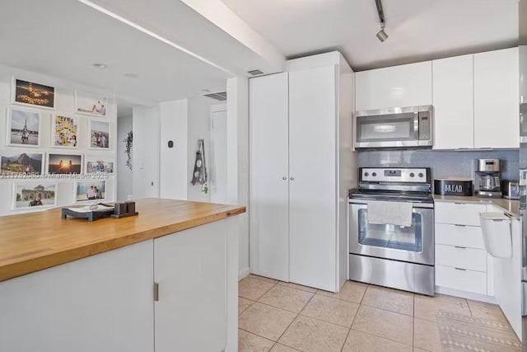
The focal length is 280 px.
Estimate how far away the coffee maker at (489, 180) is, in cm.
277.0
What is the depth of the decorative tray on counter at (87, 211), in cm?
141.4
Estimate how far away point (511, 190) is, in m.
2.631
